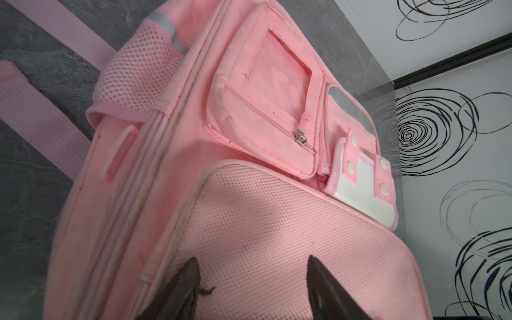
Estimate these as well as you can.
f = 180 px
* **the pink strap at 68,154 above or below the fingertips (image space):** above
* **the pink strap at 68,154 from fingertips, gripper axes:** left by 5.4 inches, up by 1.3 inches and forward by 2.4 inches
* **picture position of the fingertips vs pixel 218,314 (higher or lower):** higher
